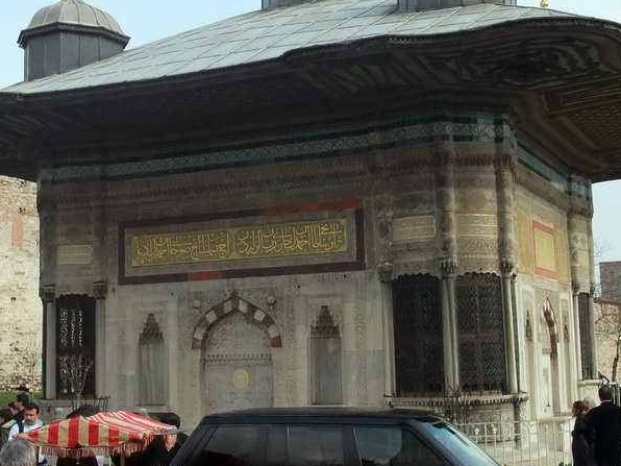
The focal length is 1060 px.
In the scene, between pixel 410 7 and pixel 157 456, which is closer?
pixel 157 456

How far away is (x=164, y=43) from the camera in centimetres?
1644

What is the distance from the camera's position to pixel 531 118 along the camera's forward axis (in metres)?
13.9

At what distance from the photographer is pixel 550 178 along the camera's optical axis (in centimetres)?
1569

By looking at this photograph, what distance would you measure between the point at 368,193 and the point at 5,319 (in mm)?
21978

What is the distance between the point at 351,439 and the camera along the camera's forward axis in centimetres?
732

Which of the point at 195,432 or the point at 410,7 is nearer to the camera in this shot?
the point at 195,432

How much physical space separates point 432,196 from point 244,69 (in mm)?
2682

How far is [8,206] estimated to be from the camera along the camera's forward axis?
107 ft

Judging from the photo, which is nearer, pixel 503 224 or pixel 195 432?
pixel 195 432

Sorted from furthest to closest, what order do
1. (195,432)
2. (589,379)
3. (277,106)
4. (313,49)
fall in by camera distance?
(589,379), (277,106), (313,49), (195,432)

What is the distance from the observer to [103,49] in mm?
17225

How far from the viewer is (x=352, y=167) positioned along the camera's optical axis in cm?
1322

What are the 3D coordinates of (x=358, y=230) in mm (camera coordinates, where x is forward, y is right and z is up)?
(13109, 599, 28)

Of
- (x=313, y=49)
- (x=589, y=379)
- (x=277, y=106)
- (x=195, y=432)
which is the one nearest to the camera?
(x=195, y=432)

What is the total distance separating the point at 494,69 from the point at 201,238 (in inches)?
180

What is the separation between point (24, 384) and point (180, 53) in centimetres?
1973

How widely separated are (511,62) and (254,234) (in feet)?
13.4

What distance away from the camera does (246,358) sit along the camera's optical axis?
45.3 feet

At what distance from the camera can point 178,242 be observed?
14.2 m

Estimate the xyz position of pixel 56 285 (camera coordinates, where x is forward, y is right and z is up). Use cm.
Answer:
(1473, -351, -72)

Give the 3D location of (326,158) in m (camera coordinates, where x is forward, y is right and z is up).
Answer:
(13.39, 0.20, 0.94)

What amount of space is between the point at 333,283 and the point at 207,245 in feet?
6.22
